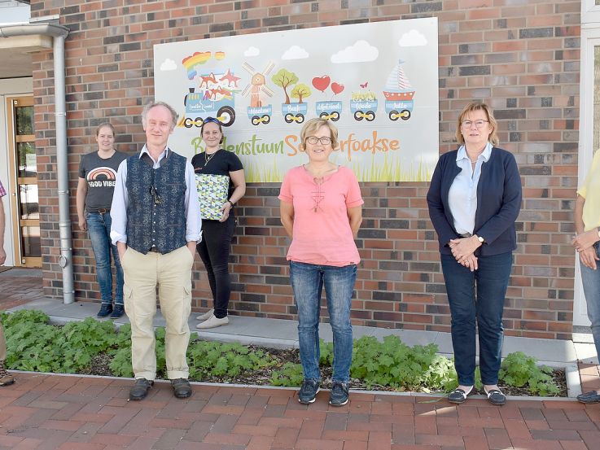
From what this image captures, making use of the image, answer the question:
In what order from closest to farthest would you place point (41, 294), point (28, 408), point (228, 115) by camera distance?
point (28, 408) → point (228, 115) → point (41, 294)

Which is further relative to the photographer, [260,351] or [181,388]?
[260,351]

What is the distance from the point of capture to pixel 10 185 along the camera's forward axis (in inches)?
340

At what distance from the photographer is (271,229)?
578cm

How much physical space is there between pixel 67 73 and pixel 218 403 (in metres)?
4.14

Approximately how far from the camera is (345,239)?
3820 mm

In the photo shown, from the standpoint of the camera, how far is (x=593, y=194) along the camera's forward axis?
3727 mm

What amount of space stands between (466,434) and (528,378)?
0.91 meters

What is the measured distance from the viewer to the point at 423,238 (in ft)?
17.5

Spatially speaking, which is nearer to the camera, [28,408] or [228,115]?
[28,408]

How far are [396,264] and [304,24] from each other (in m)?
2.28

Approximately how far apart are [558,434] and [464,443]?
545 mm

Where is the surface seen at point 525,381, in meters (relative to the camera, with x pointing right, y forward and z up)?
(1.50, 4.17, -1.04)

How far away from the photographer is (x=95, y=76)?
630 centimetres

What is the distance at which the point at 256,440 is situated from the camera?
345cm

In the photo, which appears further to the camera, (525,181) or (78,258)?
(78,258)

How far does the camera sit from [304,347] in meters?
3.99

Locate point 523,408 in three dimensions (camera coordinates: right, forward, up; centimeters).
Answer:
(136, 380, -111)

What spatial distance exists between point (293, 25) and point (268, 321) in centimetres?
270

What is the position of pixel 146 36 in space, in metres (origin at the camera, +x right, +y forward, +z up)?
(-1.51, 6.08, 1.86)

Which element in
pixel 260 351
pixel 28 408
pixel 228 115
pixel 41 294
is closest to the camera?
pixel 28 408

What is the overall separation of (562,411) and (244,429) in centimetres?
190

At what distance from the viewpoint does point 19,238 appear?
8728 mm
